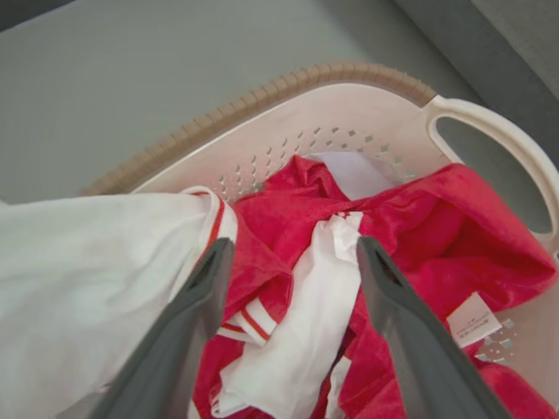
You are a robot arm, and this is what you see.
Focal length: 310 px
### Locate a red cloth and estimate the distance from the camera (centimeters). Not visible? Then just say "skip".
(450, 233), 17.5cm

### So how far away from us is the white strip at pixel (300, 314) in this picture, in centimeters? Answer in a sentence. Not visible? Then just say "skip".
The white strip at pixel (300, 314) is at a depth of 17.7cm.

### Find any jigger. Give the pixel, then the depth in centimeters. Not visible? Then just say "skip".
skip

